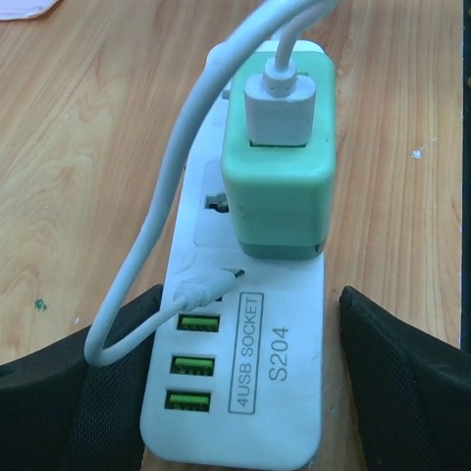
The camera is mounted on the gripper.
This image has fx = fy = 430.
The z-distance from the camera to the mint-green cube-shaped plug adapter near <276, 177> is 9.2cm.
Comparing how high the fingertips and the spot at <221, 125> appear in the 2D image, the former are lower.
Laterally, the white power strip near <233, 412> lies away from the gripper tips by 0.4cm left.
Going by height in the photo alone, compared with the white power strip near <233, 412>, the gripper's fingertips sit higher.
